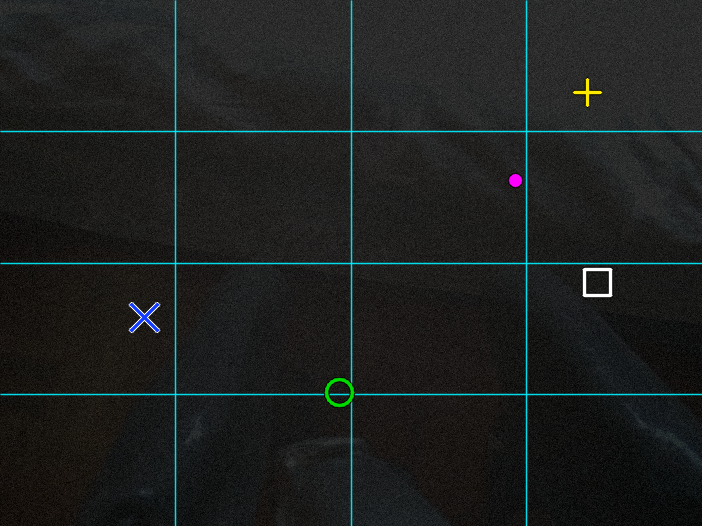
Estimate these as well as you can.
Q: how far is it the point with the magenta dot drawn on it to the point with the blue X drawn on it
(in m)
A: The actual distance between the point with the magenta dot drawn on it and the point with the blue X drawn on it is close to 0.568 m.
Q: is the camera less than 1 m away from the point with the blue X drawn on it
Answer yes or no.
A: Yes.
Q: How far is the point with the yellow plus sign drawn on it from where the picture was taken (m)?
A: The point with the yellow plus sign drawn on it is at a depth of 0.307 m.
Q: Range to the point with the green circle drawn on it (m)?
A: From where the picture was taken, the point with the green circle drawn on it is about 0.682 m away.
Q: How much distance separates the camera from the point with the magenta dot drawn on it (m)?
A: The distance from the camera to the point with the magenta dot drawn on it is 0.311 m.
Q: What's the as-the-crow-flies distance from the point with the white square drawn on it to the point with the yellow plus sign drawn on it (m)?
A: The vector from the point with the white square drawn on it to the point with the yellow plus sign drawn on it has a length of 0.160 m.
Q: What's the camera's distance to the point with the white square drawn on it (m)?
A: The range from the camera to the point with the white square drawn on it is 0.378 m.
